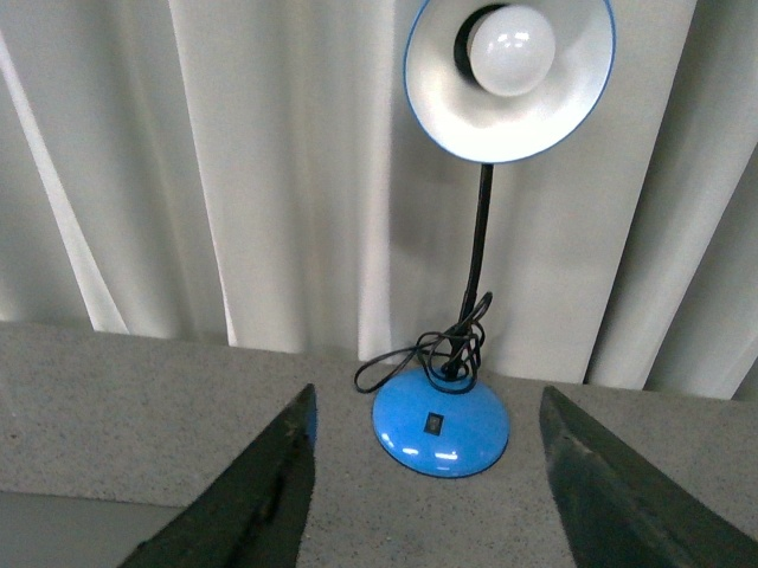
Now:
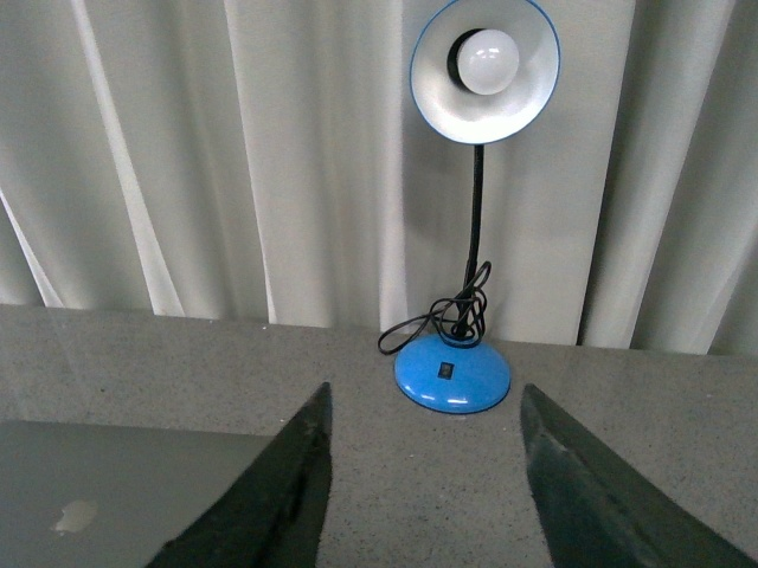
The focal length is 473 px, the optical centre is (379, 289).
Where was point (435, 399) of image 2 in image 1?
[419, 453]
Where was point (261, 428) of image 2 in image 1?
hidden
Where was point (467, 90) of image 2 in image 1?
[479, 88]
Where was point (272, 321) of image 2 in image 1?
[232, 343]
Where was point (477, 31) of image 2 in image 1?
[500, 7]
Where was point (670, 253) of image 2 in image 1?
[702, 285]
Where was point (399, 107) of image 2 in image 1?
[388, 100]
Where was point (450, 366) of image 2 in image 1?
[439, 418]
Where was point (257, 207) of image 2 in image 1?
[210, 214]
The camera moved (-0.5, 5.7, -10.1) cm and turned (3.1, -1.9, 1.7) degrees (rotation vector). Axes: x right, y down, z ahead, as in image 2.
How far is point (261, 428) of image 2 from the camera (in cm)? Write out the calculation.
Match in image 1: hidden, so can't triangulate
Estimated depth ≈ 50.3 cm
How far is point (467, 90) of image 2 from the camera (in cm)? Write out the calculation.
Match in image 1: (479, 88)
Lens distortion: small
Corrected for the turn = (479, 88) rotated by (-3.1, 1.9, -1.7) degrees = (488, 113)
Shift in y = 113 - 90 = 23 px
Pixels from centre = 113 - 289 = -176 px
Depth = (focal length × move down - pixels from centre × move ahead) / shift = (473 × 5.7 - (-176) × (-10.1)) / 23 = (2696.1 - 1777.6) / 23 = 918.5 / 23 = 39.9 cm
